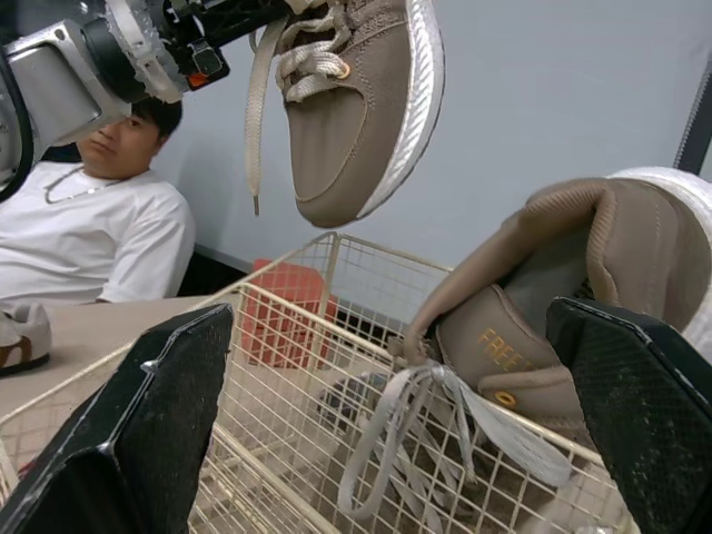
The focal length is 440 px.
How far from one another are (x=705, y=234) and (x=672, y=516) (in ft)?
0.426

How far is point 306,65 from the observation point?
0.685 feet

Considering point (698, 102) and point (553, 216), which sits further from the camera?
point (698, 102)

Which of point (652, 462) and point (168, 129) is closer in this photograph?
point (652, 462)

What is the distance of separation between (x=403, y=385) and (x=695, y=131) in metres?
0.658

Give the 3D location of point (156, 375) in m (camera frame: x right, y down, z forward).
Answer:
(-0.030, 0.016, 0.066)

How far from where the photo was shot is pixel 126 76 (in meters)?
0.237

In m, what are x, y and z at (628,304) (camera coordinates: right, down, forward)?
(0.095, 0.012, 0.149)

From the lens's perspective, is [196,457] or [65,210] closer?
[196,457]

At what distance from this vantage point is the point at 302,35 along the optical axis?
216mm

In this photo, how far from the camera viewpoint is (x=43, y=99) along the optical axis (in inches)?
8.90

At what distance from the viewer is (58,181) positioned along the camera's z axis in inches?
35.42

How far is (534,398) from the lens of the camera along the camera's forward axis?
0.545 ft

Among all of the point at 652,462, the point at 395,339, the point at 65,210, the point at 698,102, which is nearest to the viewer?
the point at 652,462

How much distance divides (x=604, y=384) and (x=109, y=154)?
1.003 metres

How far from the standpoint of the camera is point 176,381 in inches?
2.79

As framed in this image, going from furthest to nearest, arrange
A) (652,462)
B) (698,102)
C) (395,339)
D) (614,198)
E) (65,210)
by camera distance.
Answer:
1. (65,210)
2. (698,102)
3. (395,339)
4. (614,198)
5. (652,462)

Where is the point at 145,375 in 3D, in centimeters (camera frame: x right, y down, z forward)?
(-3.2, 1.6, 6.5)

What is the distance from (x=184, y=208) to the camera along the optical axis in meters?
0.895

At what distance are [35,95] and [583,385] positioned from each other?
27.8cm

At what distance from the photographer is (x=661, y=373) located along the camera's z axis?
65mm

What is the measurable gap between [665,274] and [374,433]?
0.129 metres

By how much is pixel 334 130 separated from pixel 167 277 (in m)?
0.727
